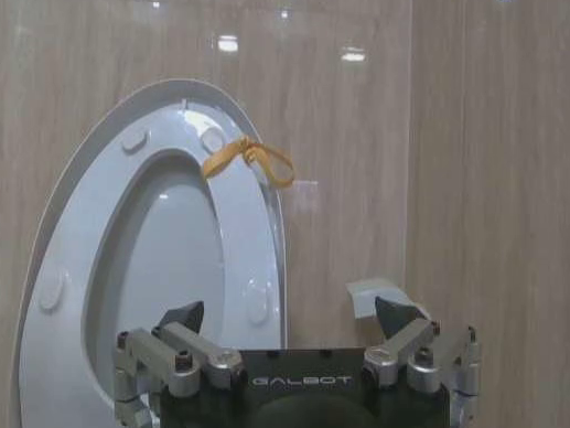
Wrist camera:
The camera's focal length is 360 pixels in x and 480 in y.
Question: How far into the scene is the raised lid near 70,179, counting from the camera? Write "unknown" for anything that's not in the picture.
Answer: Roughly 56.9 centimetres from the viewpoint.

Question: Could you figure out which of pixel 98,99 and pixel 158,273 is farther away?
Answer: That's pixel 98,99.

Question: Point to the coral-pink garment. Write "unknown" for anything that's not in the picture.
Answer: unknown

